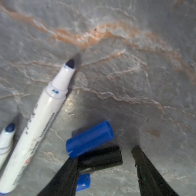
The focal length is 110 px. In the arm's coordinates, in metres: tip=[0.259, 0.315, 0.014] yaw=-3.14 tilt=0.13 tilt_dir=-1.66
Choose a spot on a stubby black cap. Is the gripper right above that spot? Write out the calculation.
Stubby black cap: at (100, 158)
Going straight down, the gripper lands at: (106, 157)
Gap right in the picture ≈ -0.005 m
Gap up in the picture ≈ 0.005 m
Picture right, in the arm's axes = (cos(yaw), sin(yaw)) = (cos(-3.14), sin(-3.14)) = (-1.000, -0.002)
Picture up, in the arm's axes = (-sin(yaw), cos(yaw)) = (0.002, -1.000)
Move = gap right × picture right + gap up × picture up = -0.005 × (-1.000, -0.002) + 0.005 × (0.002, -1.000) = (0.005, -0.005) m
Goal = tip + move = (0.259, 0.315) + (0.005, -0.005) = (0.264, 0.310) m
Length of the move = √(0.005² + (-0.005)²) = 0.007 m
Lined up (within 0.02 m)? 0.007 < 0.02, so yes
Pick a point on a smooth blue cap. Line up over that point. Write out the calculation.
Smooth blue cap: at (89, 139)
Going straight down, the gripper lands at: (106, 157)
Gap right in the picture ≈ -0.013 m
Gap up in the picture ≈ 0.024 m
Picture right, in the arm's axes = (cos(yaw), sin(yaw)) = (cos(-3.14), sin(-3.14)) = (-1.000, -0.002)
Picture up, in the arm's axes = (-sin(yaw), cos(yaw)) = (0.002, -1.000)
Move = gap right × picture right + gap up × picture up = -0.013 × (-1.000, -0.002) + 0.024 × (0.002, -1.000) = (0.013, -0.024) m
Goal = tip + move = (0.259, 0.315) + (0.013, -0.024) = (0.272, 0.291) m
Length of the move = √(0.013² + (-0.024)²) = 0.027 m
Lined up to begin with (within 0.02 m)? 0.027 ≥ 0.02, so no
